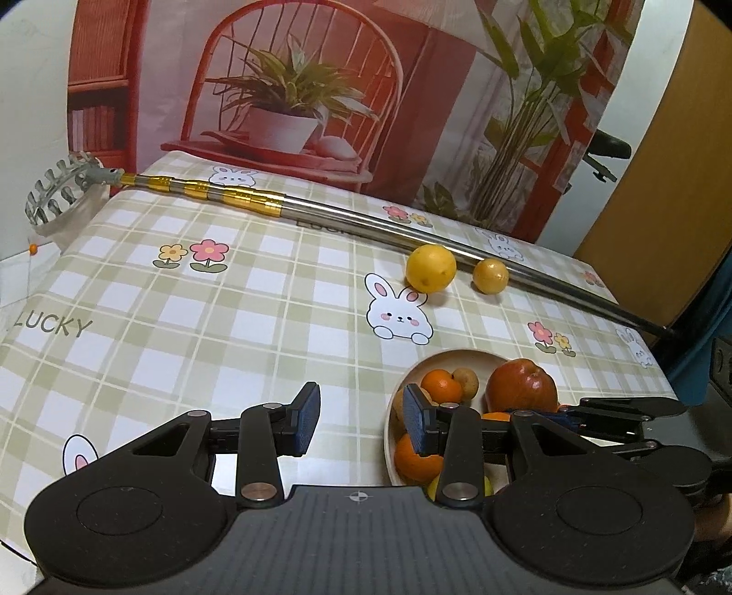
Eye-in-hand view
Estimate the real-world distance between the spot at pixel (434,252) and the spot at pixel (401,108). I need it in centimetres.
41.0 centimetres.

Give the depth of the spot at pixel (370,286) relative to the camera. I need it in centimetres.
35.5 centimetres.

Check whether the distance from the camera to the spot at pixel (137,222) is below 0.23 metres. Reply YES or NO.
NO.

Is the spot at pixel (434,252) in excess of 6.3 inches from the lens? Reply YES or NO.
YES.

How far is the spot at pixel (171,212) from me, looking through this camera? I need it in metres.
0.347 metres.

